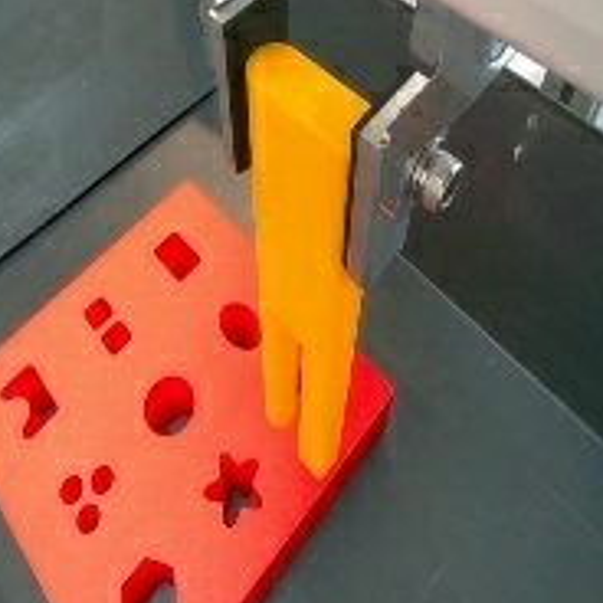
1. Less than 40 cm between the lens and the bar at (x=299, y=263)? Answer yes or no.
Yes
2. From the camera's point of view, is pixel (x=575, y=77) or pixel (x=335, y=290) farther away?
Pixel (x=335, y=290)
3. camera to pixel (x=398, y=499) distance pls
37.8 cm
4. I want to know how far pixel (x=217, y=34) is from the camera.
12.6 cm
